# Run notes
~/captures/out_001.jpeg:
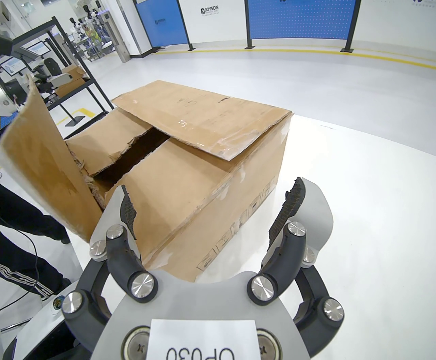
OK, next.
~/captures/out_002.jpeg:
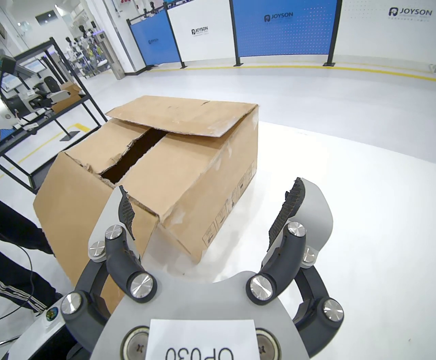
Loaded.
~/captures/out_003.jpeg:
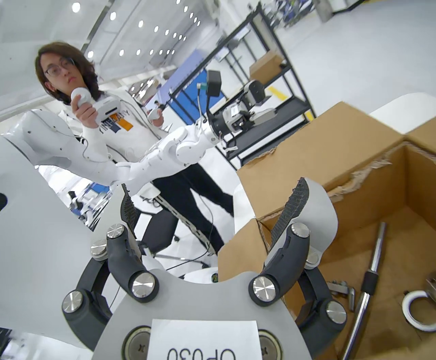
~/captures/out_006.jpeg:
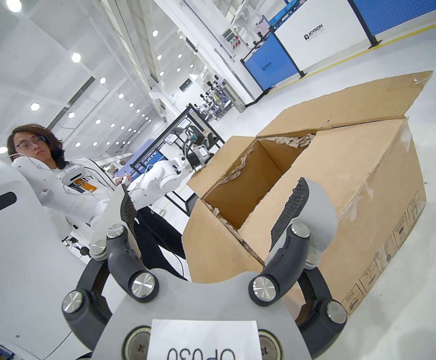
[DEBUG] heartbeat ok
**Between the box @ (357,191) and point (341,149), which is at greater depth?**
Point (341,149).

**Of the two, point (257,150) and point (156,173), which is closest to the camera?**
Point (257,150).

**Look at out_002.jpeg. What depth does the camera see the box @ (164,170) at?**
0.22 m.

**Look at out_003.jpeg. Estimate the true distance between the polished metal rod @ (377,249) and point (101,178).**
0.68 m.

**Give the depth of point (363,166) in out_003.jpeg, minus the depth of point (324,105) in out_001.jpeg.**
-1.13 m.

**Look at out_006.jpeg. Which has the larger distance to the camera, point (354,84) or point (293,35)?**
Point (293,35).

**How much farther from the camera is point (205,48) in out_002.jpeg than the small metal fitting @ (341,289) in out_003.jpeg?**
2.71 m.

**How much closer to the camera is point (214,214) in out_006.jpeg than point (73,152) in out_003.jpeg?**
0.08 m.

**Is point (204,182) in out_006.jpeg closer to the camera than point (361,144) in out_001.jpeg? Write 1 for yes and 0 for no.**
0

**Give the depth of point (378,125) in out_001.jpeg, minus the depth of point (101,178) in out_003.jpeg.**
0.58 m.

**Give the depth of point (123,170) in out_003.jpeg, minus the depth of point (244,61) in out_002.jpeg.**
-2.21 m.

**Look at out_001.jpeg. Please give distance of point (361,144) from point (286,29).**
2.81 m.

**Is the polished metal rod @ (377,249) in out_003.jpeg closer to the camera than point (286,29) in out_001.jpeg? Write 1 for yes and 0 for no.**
1

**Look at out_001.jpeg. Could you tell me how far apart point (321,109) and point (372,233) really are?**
1.45 m.

